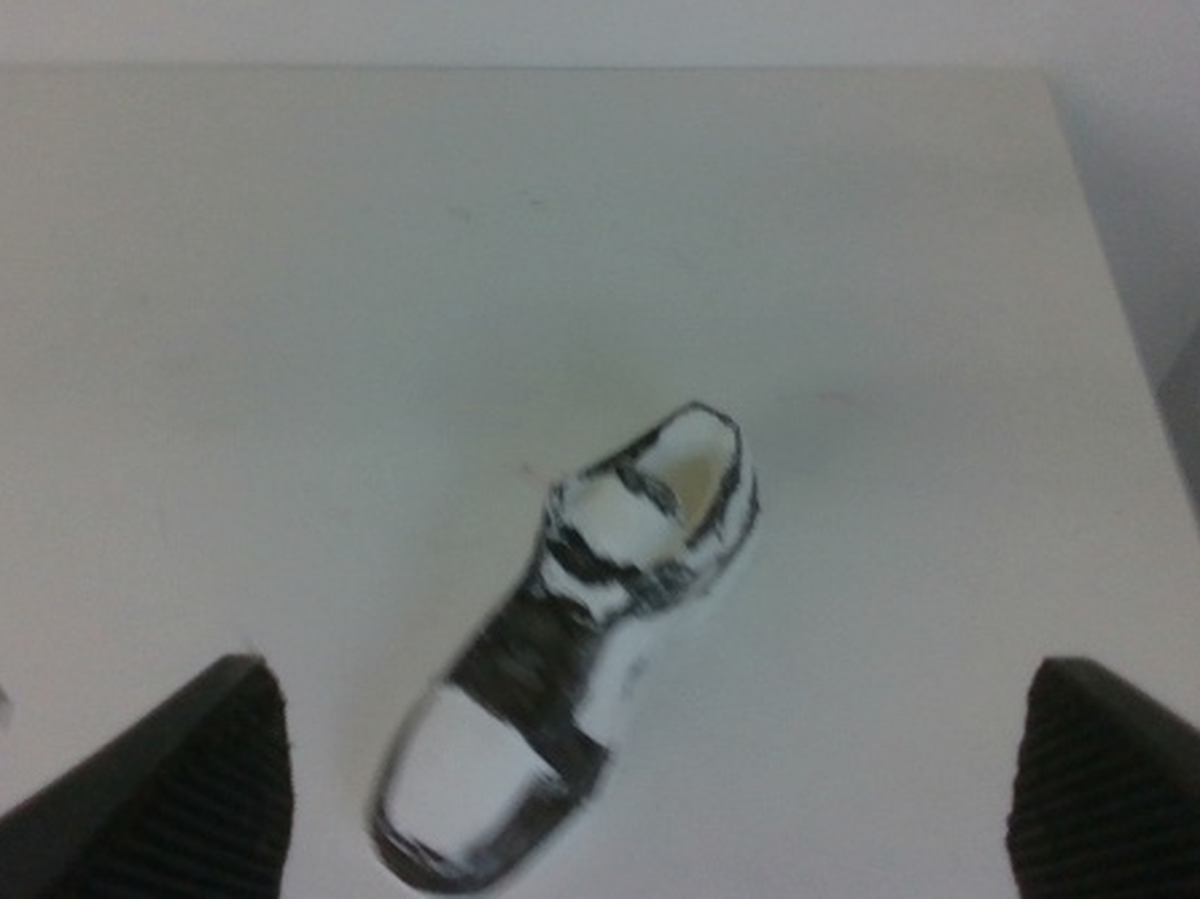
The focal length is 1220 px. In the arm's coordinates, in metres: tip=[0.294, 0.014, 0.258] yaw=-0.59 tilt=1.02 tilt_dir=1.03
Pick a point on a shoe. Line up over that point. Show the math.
Shoe: pixel (571, 644)
Going straight down, the gripper lands: below the image
Offset right in the image ≈ -0.026 m
Offset up in the image ≈ 0.111 m
Image right, in the arm's axes = (cos(yaw), sin(yaw)) = (cos(-0.59), sin(-0.59)) = (0.831, -0.556)
Image up, in the arm's axes = (-sin(yaw), cos(yaw)) = (0.556, 0.831)
Move = offset right * image right + offset up * image up = -0.026 * (0.831, -0.556) + 0.111 * (0.556, 0.831) = (0.040, 0.107) m
New position = tip + move = (0.294, 0.014) + (0.040, 0.107) = (0.334, 0.121) m
Distance to move = sqrt(0.040^2 + 0.107^2) = 0.114 m
Already lined up (within 0.02 m)? 0.114 >= 0.02, so no
